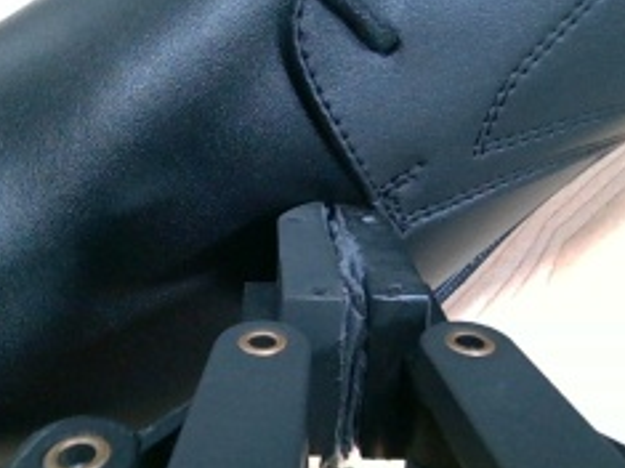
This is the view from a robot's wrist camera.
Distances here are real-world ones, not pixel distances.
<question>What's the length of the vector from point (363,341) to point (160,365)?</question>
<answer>Best guess: 4.8 cm.</answer>
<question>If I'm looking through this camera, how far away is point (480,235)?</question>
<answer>13.7 cm or so.</answer>
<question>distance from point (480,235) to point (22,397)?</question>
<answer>Estimated: 10.2 cm.</answer>
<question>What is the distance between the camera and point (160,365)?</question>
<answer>The depth is 11.2 cm.</answer>
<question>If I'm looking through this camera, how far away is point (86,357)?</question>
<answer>10.0 cm or so.</answer>
